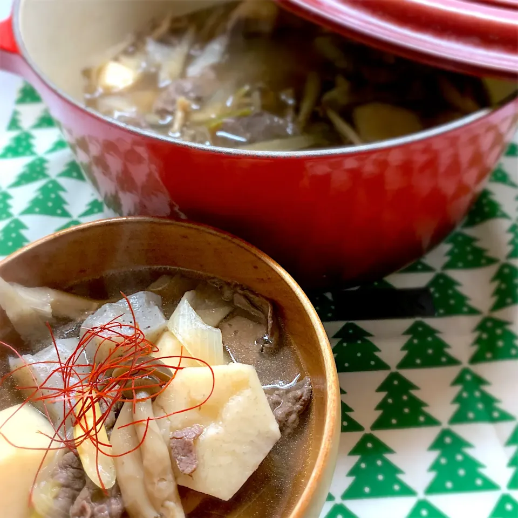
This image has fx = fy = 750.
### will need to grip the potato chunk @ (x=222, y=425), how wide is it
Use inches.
A gripper closing on the potato chunk @ (x=222, y=425) needs an opening of about 1.6 inches.

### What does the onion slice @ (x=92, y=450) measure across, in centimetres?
The breadth of the onion slice @ (x=92, y=450) is about 1.1 centimetres.

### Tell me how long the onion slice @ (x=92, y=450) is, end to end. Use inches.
End to end, the onion slice @ (x=92, y=450) spans about 1.3 inches.

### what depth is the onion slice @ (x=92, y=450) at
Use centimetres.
The camera sees the onion slice @ (x=92, y=450) at a depth of 26.7 centimetres.

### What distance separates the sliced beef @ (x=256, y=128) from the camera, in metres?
The depth of the sliced beef @ (x=256, y=128) is 0.373 metres.

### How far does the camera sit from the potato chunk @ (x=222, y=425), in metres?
The depth of the potato chunk @ (x=222, y=425) is 0.270 metres.

